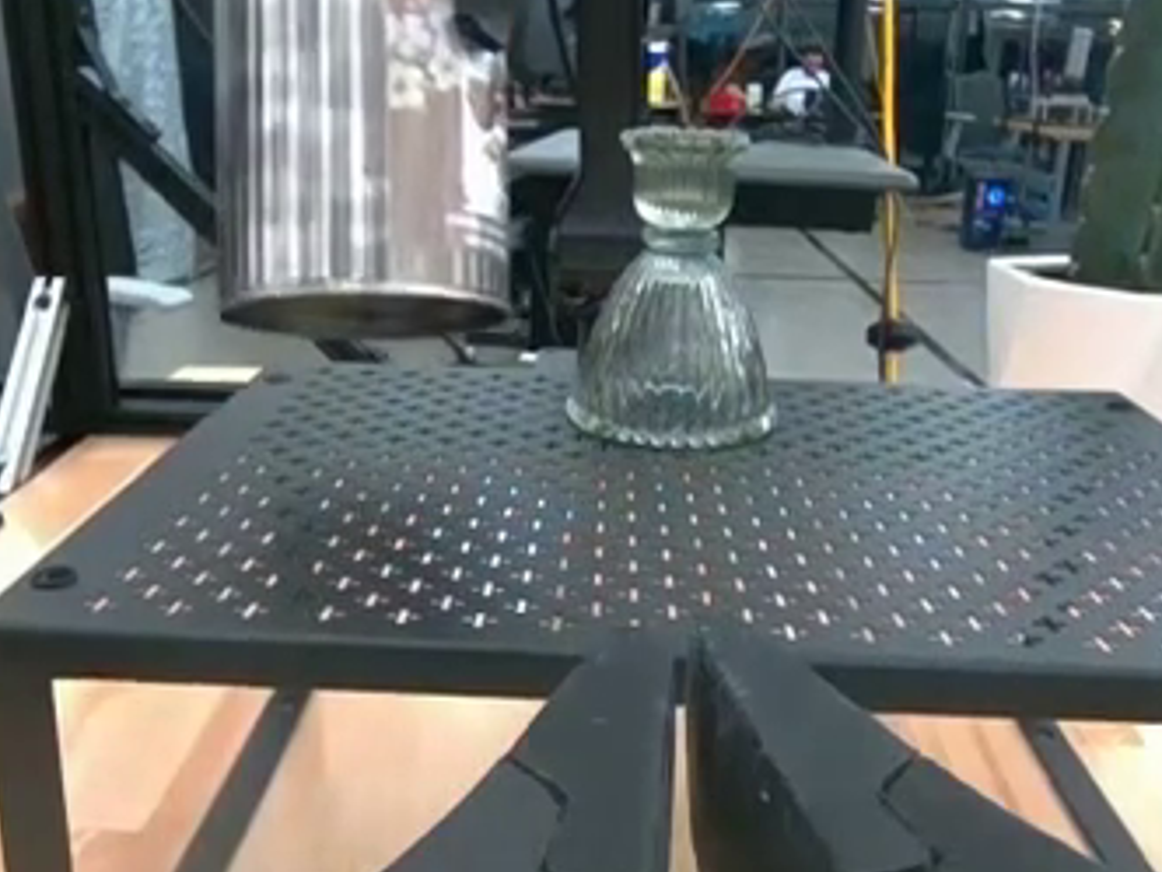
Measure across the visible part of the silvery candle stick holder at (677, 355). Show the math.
Real span ≈ 9.8 cm
Opposite edges: (672, 127), (672, 446)
Apparent span = 446 − 127 = 319 px
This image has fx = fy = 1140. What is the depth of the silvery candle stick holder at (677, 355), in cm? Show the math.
Distance = focal length × real span / apparent span = 1140 × 9.8 / 319 = 35.0 cm
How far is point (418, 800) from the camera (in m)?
0.406
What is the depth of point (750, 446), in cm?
35.8
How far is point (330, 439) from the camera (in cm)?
35.2
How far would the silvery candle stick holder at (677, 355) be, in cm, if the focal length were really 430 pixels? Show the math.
Distance = focal length × real span / apparent span = 430 × 9.8 / 319 = 13.2 cm
